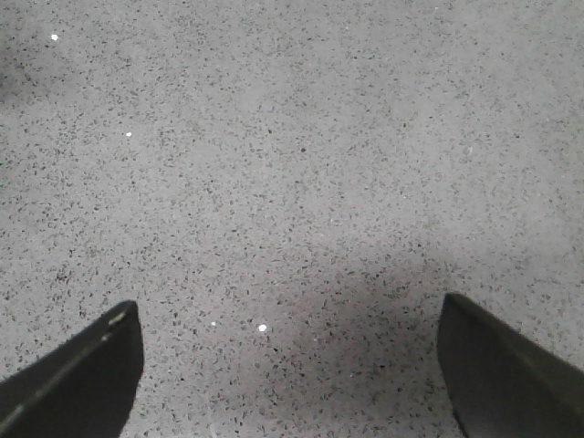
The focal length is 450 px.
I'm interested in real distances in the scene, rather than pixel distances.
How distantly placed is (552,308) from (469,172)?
9.6cm

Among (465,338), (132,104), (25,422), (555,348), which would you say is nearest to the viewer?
(25,422)

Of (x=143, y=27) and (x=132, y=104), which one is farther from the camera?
(x=143, y=27)

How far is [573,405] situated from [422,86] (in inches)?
11.45

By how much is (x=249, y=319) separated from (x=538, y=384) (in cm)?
20.1

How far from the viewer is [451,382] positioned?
110 mm

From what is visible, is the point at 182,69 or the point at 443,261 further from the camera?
the point at 182,69

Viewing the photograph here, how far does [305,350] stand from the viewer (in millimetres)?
256

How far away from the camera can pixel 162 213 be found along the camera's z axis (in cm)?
28.5

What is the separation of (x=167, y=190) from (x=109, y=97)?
8.5 cm

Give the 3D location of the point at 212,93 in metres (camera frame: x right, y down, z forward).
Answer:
(-0.055, -0.082, 0.321)

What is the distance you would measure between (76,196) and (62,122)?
58 mm

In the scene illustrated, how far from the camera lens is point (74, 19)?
34.3cm

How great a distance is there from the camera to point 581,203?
0.296 meters

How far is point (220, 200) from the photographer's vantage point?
290mm

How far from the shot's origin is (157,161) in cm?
29.9

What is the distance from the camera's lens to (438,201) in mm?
294

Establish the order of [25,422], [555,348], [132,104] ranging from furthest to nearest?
1. [132,104]
2. [555,348]
3. [25,422]

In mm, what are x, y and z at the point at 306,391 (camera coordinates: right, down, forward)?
(9, 100, 249)

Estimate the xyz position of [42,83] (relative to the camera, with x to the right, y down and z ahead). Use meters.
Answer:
(-0.174, -0.088, 0.320)

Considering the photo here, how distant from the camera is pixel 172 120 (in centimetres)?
31.1

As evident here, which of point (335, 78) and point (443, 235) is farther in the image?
point (335, 78)

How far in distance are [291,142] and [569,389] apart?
25.0 centimetres
